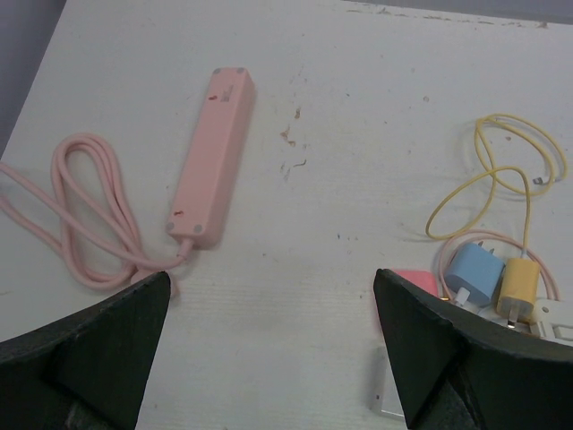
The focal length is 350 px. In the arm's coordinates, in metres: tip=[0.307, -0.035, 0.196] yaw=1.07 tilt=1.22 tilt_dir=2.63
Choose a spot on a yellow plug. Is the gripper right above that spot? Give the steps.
Yellow plug: at (517, 295)
Going straight down, the gripper lands at: (271, 319)
Offset right in the picture ≈ 0.215 m
Offset up in the picture ≈ 0.017 m
Picture right, in the arm's axes = (cos(yaw), sin(yaw)) = (cos(1.07), sin(1.07)) = (0.480, 0.877)
Picture up, in the arm's axes = (-sin(yaw), cos(yaw)) = (-0.877, 0.480)
Move = offset right * picture right + offset up * picture up = 0.215 * (0.480, 0.877) + 0.017 * (-0.877, 0.480) = (0.088, 0.197) m
Target = tip + move = (0.307, -0.035) + (0.088, 0.197) = (0.395, 0.162) m
Distance to move = sqrt(0.088^2 + 0.197^2) = 0.216 m
Lined up (within 0.02 m)? 0.216 >= 0.02, so no
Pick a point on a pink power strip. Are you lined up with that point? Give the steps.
Pink power strip: at (200, 208)
Going straight down, the gripper lands at: (271, 319)
Offset right in the picture ≈ -0.067 m
Offset up in the picture ≈ 0.096 m
Picture right, in the arm's axes = (cos(yaw), sin(yaw)) = (cos(1.07), sin(1.07)) = (0.480, 0.877)
Picture up, in the arm's axes = (-sin(yaw), cos(yaw)) = (-0.877, 0.480)
Move = offset right * picture right + offset up * picture up = -0.067 * (0.480, 0.877) + 0.096 * (-0.877, 0.480) = (-0.116, -0.013) m
Target = tip + move = (0.307, -0.035) + (-0.116, -0.013) = (0.191, -0.048) m
Distance to move = sqrt((-0.116)^2 + (-0.013)^2) = 0.117 m
Lined up (within 0.02 m)? 0.117 >= 0.02, so no
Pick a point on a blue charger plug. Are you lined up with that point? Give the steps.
Blue charger plug: at (474, 272)
Going straight down, the gripper lands at: (271, 319)
Offset right in the picture ≈ 0.188 m
Offset up in the picture ≈ 0.040 m
Picture right, in the arm's axes = (cos(yaw), sin(yaw)) = (cos(1.07), sin(1.07)) = (0.480, 0.877)
Picture up, in the arm's axes = (-sin(yaw), cos(yaw)) = (-0.877, 0.480)
Move = offset right * picture right + offset up * picture up = 0.188 * (0.480, 0.877) + 0.040 * (-0.877, 0.480) = (0.055, 0.184) m
Target = tip + move = (0.307, -0.035) + (0.055, 0.184) = (0.362, 0.149) m
Distance to move = sqrt(0.055^2 + 0.184^2) = 0.192 m
Lined up (within 0.02 m)? 0.192 >= 0.02, so no
